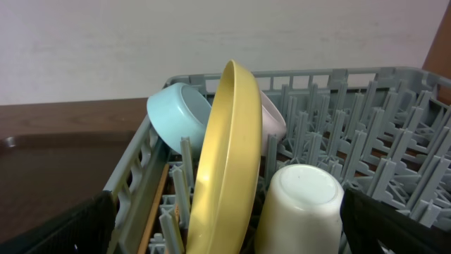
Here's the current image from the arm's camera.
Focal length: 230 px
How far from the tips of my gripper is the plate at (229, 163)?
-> 2.1cm
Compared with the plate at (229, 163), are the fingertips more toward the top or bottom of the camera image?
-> bottom
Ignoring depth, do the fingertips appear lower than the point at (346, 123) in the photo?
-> yes
